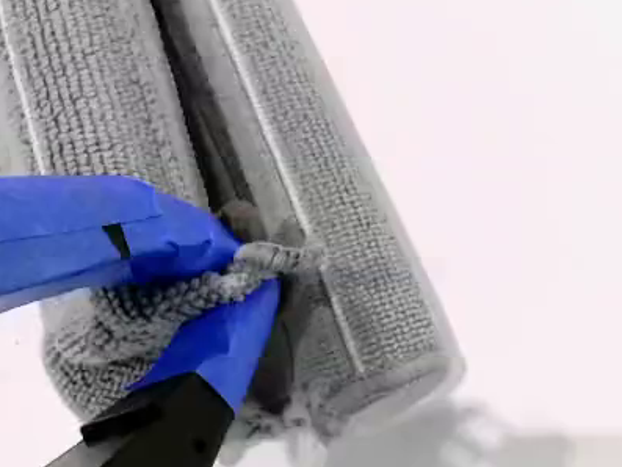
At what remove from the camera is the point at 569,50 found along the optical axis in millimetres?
118

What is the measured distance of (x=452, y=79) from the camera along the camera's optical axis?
5.08 inches

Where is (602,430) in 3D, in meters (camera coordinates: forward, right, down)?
(0.129, 0.053, 0.035)

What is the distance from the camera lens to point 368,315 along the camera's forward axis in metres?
0.134

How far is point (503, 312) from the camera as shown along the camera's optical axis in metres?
0.133

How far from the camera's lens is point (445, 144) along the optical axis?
13.2 centimetres

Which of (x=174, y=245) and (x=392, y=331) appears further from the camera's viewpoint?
(x=392, y=331)

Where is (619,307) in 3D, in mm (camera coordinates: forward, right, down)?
(123, 54, 13)

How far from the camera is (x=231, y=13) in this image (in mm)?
139

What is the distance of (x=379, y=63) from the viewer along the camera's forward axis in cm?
13.5

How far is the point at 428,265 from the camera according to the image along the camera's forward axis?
0.455 feet

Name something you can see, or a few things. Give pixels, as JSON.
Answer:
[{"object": "towel", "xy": [133, 68]}]

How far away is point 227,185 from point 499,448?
7.6 centimetres

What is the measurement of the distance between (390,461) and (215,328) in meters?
0.061

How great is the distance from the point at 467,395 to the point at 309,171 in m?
0.054

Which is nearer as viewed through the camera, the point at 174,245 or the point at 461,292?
the point at 174,245

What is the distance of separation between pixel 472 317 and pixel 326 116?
1.90 inches

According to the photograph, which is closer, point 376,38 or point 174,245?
point 174,245
